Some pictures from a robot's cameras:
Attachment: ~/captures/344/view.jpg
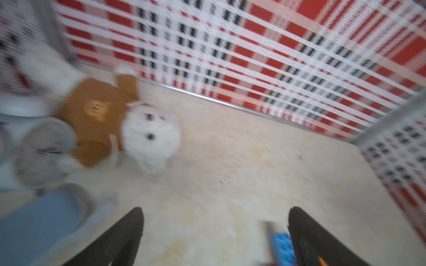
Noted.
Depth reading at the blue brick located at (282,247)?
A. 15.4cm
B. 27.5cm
B
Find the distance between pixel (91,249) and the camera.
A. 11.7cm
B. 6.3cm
B
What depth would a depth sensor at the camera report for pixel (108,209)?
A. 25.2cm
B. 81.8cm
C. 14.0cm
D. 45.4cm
A
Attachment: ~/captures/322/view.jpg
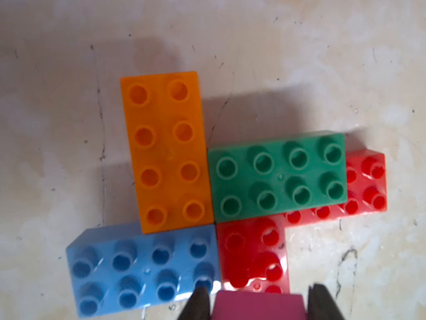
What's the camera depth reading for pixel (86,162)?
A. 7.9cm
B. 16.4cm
B
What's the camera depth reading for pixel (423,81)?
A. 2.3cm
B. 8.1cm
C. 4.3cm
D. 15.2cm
D
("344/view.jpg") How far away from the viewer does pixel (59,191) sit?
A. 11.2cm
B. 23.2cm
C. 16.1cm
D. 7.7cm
B
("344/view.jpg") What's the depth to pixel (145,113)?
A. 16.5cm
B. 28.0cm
B
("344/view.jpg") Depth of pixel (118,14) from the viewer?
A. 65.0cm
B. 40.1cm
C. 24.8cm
B
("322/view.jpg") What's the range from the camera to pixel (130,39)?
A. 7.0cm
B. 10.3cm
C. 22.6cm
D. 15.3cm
D
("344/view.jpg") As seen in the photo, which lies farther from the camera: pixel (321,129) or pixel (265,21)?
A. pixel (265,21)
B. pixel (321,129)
B
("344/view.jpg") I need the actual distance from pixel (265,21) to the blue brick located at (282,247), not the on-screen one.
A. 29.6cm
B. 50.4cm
B
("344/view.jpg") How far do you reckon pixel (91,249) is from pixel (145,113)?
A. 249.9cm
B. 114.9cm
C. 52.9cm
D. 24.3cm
D
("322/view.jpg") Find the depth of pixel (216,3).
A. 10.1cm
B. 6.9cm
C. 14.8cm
C
